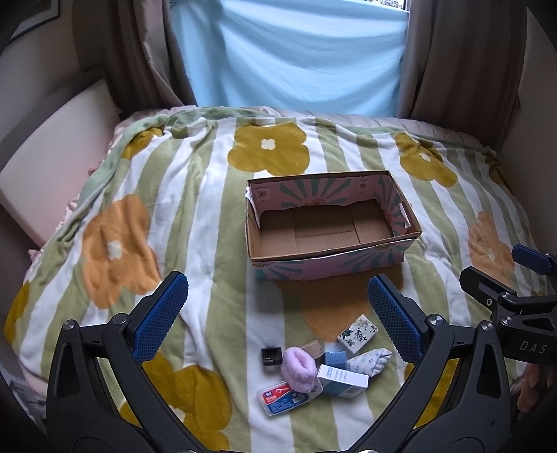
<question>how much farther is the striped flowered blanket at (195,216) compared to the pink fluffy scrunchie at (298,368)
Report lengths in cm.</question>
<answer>22.0 centimeters, approximately.</answer>
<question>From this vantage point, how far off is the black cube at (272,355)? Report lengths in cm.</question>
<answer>I'd estimate 30.4 centimeters.</answer>
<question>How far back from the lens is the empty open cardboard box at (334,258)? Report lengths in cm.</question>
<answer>I'd estimate 35.4 centimeters.</answer>
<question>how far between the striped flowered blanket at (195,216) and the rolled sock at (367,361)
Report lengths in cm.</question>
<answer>Approximately 46.7 centimeters.</answer>
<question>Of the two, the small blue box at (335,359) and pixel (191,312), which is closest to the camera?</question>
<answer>It's the small blue box at (335,359).</answer>
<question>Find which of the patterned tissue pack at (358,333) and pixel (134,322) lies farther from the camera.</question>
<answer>The patterned tissue pack at (358,333), by depth.</answer>
